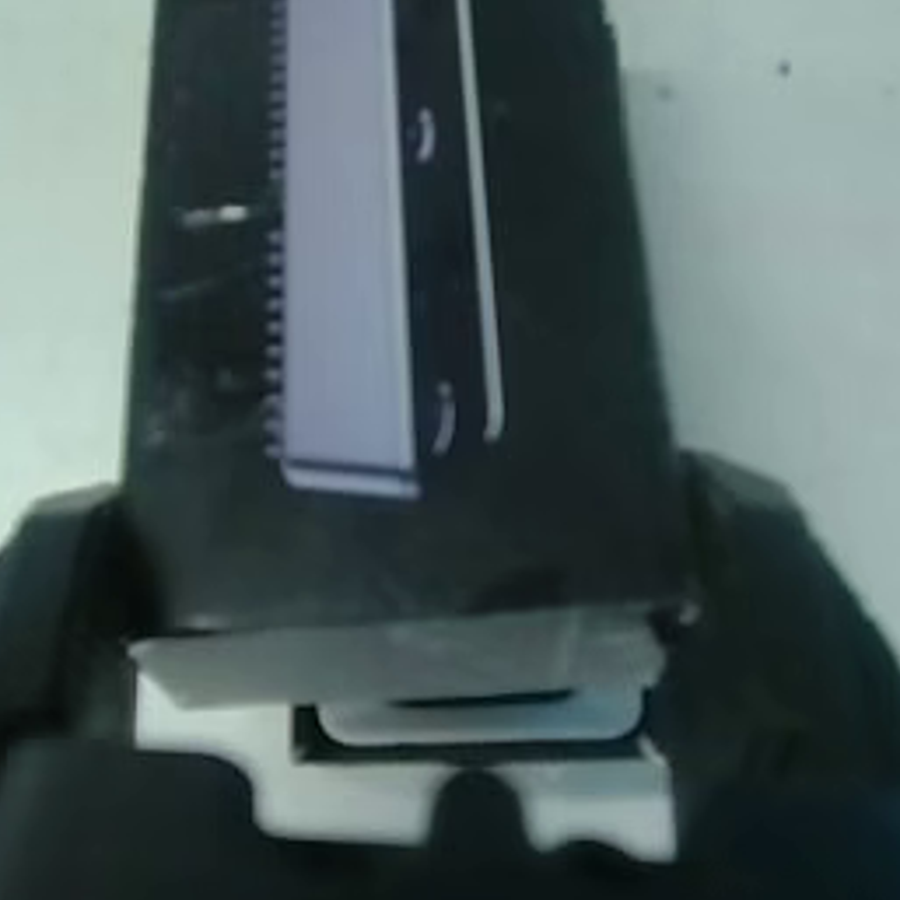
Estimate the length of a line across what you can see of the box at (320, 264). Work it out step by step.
Real size ≈ 5.5 cm
Opposite edges: (136, 277), (639, 242)
Size in the image = √((639 − 136)² + (277 − 242)²) = 504 px
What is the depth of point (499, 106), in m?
0.117
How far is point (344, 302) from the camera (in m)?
0.110
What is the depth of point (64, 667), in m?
0.080
